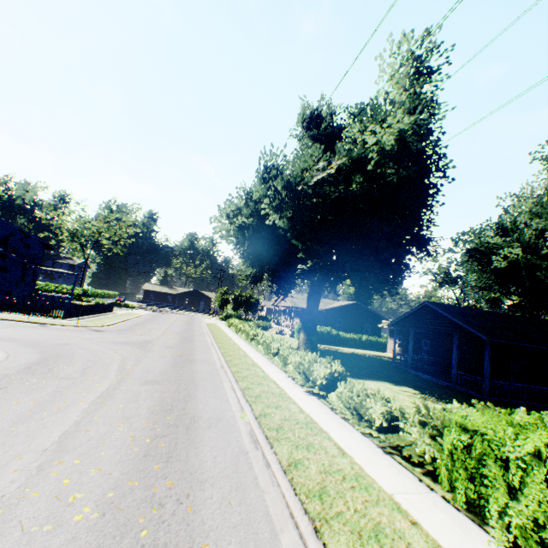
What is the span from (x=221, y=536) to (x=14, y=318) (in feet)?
77.6

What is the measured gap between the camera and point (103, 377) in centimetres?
1007

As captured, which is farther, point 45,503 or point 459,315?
point 459,315

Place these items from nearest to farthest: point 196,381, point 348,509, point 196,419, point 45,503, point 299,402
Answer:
1. point 45,503
2. point 348,509
3. point 196,419
4. point 299,402
5. point 196,381

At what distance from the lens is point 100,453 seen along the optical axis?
215 inches

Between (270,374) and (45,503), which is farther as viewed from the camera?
(270,374)

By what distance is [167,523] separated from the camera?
4.01 m

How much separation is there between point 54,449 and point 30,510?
5.51 ft

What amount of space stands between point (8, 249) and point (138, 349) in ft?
109

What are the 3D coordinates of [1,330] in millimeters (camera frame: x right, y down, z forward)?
(-15318, 3198, 15391)

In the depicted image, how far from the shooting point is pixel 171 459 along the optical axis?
5.62 meters

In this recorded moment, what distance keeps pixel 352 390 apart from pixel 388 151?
1473cm

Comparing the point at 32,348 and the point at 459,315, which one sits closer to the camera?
the point at 32,348

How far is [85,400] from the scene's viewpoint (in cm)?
781

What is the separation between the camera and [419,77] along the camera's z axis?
17.5 metres

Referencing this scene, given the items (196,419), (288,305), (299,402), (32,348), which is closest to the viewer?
(196,419)

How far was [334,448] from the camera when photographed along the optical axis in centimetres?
694

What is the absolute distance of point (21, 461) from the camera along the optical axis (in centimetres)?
488

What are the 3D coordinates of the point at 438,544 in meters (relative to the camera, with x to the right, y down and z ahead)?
(2.55, 4.19, 4.25)

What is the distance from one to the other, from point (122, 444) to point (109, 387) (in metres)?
3.94

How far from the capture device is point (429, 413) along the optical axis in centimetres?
712

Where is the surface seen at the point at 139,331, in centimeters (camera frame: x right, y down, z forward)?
(-1123, 484, 2295)

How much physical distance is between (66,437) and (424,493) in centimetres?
754
